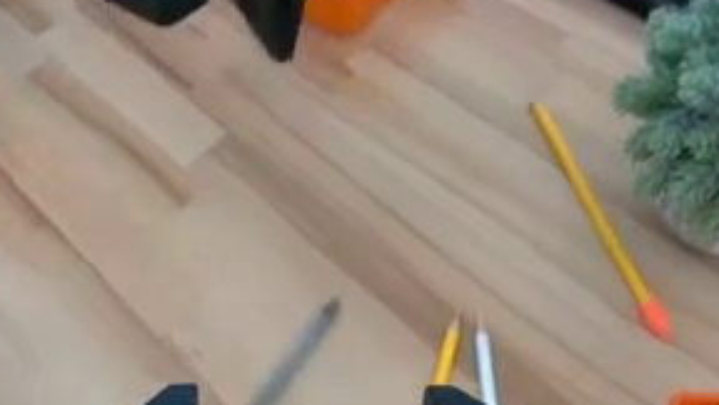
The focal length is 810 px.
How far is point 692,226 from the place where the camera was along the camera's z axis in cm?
44.6

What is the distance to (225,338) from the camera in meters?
0.489

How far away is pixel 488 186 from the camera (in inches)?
21.05

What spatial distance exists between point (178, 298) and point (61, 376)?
3.49 inches

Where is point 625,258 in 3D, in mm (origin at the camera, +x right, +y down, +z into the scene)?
(151, 34, 492)

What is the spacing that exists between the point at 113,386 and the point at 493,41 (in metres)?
0.353

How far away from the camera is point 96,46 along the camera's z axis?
0.645 metres

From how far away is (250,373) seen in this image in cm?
47.4

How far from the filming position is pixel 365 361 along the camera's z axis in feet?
1.551

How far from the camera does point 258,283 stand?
50.8 centimetres

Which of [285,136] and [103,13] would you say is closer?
[285,136]

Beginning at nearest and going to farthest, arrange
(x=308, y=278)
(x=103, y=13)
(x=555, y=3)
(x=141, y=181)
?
(x=308, y=278)
(x=141, y=181)
(x=555, y=3)
(x=103, y=13)

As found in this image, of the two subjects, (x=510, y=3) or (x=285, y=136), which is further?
(x=510, y=3)

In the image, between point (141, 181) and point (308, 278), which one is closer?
point (308, 278)

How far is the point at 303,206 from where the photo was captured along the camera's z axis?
0.539 metres

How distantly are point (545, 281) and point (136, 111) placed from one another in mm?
319

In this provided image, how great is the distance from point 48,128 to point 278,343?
0.264m

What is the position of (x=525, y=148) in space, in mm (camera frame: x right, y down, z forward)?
(104, -33, 548)

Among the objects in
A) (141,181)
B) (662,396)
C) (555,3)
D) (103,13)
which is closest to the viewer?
(662,396)

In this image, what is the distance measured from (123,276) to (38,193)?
0.344ft

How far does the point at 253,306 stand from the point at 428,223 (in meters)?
0.122

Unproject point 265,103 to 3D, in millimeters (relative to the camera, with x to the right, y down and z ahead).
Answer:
(-70, -71, 592)

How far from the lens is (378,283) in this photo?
501mm
